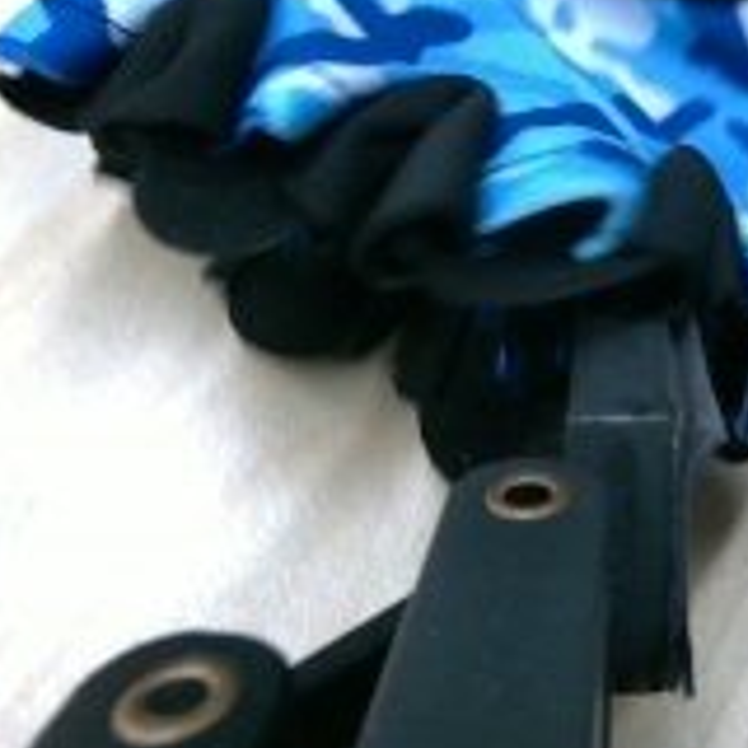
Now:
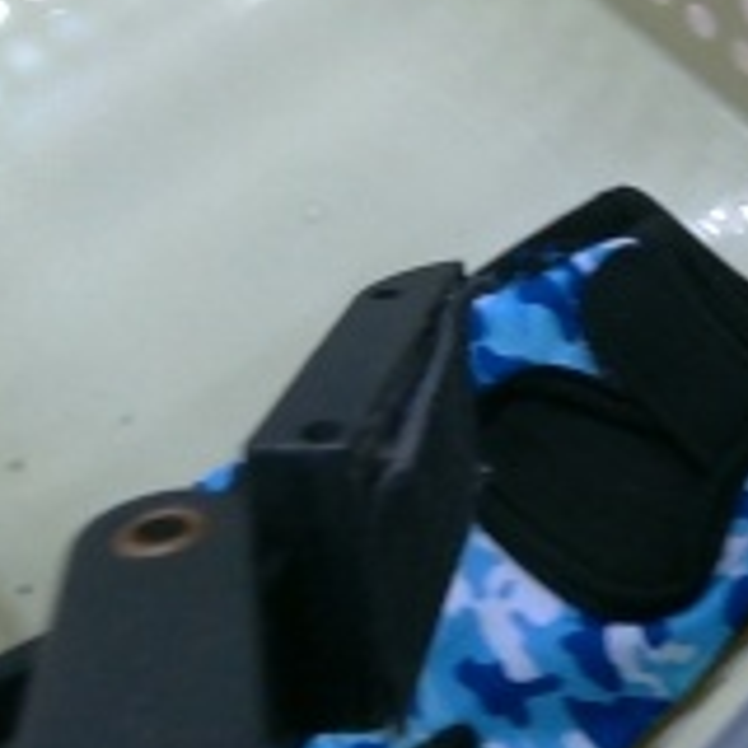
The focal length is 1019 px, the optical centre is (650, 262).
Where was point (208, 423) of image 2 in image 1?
out of view
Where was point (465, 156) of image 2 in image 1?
out of view
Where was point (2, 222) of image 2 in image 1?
out of view
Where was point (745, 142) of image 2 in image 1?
out of view
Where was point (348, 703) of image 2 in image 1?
on the gripper
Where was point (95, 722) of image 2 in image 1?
on the gripper
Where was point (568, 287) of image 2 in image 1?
out of view
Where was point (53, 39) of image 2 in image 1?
out of view
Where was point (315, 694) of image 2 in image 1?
on the gripper
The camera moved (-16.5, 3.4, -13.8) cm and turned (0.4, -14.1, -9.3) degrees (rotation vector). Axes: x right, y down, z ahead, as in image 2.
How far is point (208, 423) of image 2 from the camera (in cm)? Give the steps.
In image 1: out of view, so can't triangulate
Estimated depth ≈ 21.7 cm
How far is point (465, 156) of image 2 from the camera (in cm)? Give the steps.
In image 1: out of view, so can't triangulate
Estimated depth ≈ 25.3 cm
